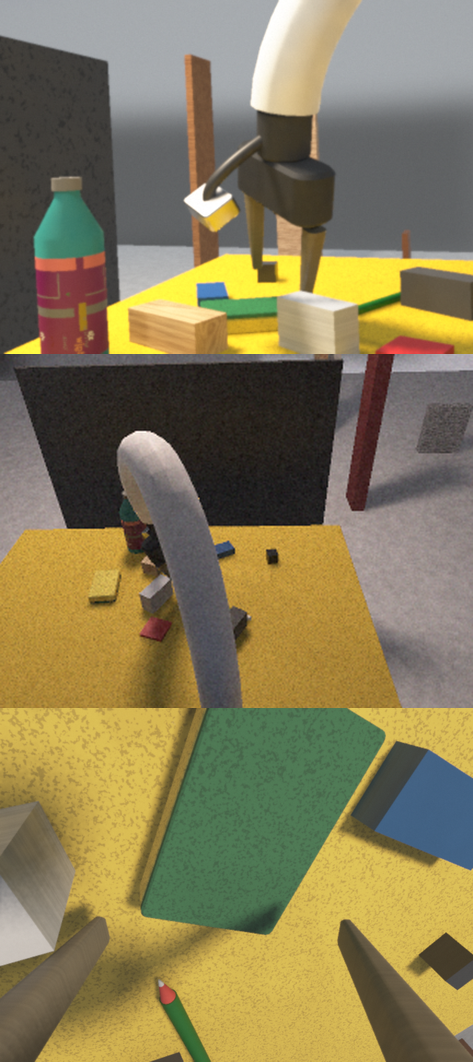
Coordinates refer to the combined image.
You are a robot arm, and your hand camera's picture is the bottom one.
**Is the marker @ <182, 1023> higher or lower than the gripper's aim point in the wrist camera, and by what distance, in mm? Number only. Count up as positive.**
-111

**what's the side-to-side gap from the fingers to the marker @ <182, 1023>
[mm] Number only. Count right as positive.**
-34

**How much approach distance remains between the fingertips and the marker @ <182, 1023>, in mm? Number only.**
39

